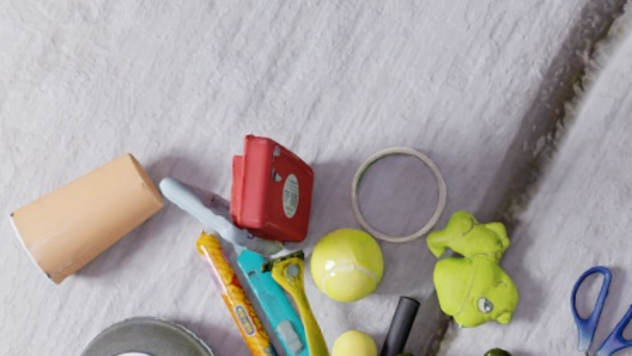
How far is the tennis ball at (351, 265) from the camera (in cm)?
114.7
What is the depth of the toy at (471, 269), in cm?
115.0
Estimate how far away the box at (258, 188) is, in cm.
109.0
